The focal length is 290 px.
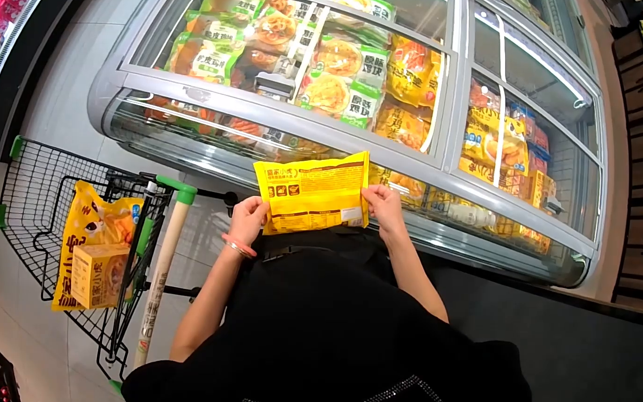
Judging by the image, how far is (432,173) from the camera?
1.923 feet

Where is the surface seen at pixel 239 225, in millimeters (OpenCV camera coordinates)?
(-138, 42, 475)

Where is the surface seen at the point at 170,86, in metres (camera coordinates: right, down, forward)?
(-0.312, -0.241, 0.508)

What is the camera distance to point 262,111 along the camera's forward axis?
1.760 feet

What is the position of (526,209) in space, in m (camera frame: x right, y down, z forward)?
(0.532, 0.025, 0.606)

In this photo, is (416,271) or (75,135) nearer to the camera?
(416,271)

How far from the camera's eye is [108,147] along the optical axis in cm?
127.6

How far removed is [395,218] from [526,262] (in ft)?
2.309

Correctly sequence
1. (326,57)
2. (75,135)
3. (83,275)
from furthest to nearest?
(75,135)
(326,57)
(83,275)

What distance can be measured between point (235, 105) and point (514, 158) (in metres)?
1.004

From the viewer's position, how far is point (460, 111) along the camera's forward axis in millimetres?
599

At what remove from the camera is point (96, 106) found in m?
0.530

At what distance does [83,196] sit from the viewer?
490 millimetres

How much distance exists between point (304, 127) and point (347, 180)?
135 millimetres

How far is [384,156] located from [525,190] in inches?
34.24

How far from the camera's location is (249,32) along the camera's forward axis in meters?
2.723

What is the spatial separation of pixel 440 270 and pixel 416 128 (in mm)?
561

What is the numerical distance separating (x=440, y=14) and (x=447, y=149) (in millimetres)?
590

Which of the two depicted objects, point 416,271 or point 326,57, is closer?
point 416,271

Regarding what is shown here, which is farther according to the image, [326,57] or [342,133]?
[326,57]

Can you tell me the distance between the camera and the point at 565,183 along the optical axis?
3.119ft

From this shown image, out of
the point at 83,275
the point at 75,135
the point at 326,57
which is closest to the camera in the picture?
the point at 83,275

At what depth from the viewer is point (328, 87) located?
30.70 inches
